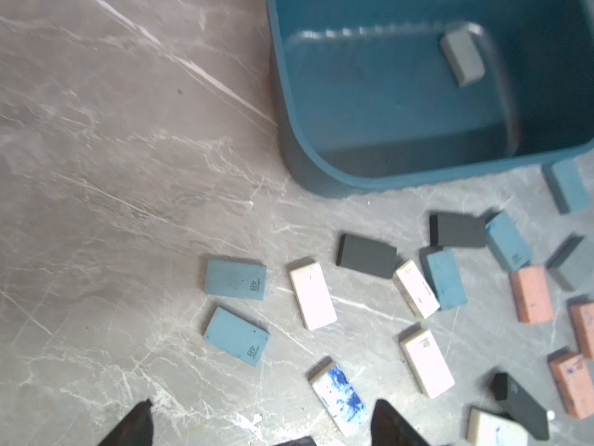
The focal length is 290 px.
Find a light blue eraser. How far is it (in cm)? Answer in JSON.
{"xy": [510, 248], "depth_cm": 24.7}
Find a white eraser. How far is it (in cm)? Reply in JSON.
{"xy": [306, 277], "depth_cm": 22.1}
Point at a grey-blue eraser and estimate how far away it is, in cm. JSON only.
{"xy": [234, 279], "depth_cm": 21.5}
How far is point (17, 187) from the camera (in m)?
0.211
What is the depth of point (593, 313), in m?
0.250
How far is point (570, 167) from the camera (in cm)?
26.6
